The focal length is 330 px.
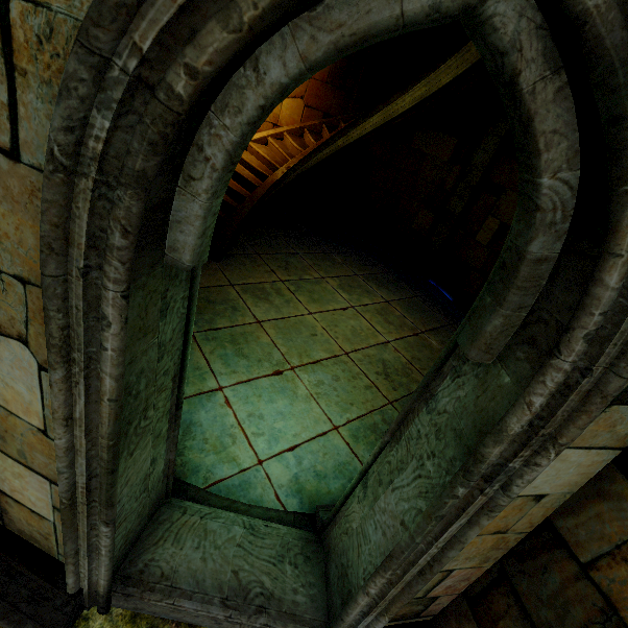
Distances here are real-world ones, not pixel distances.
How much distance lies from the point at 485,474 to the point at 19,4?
7.49 ft

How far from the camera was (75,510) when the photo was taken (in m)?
1.83

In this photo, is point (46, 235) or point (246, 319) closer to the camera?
point (46, 235)

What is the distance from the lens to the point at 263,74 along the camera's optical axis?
976 millimetres

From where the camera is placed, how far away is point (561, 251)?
119 cm

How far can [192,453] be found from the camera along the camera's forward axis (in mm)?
3579

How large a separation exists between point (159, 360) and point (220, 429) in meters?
2.46

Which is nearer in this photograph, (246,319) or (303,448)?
(303,448)

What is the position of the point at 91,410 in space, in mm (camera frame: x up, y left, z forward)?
(-418, 963, 1470)

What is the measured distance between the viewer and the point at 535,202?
1.11m

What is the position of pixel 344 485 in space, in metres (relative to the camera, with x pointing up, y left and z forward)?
(-1.95, -0.35, 3.79)

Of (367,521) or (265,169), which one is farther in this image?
(265,169)

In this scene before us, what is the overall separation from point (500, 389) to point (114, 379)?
161cm

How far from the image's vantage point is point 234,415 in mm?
4091

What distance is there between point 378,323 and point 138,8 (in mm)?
6356

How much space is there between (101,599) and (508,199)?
8.97m

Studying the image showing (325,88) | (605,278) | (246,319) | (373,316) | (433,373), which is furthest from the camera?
(325,88)

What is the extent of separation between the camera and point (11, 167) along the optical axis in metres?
1.10

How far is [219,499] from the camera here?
10.7 feet

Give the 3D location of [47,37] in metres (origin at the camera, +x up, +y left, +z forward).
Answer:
(0.73, 0.70, 0.89)

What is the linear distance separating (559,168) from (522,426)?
3.12 ft

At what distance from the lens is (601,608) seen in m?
1.70

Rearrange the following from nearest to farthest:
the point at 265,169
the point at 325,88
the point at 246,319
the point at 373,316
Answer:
the point at 246,319 < the point at 373,316 < the point at 265,169 < the point at 325,88
